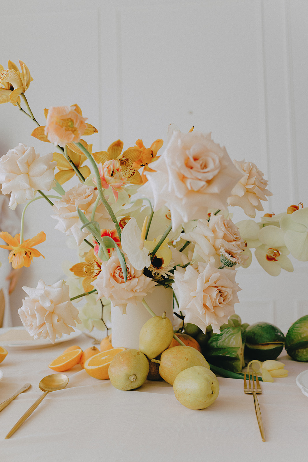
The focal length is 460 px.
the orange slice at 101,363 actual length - 6.9 centimeters
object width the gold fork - 2.0 centimeters
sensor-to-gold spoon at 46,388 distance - 68.6 centimeters
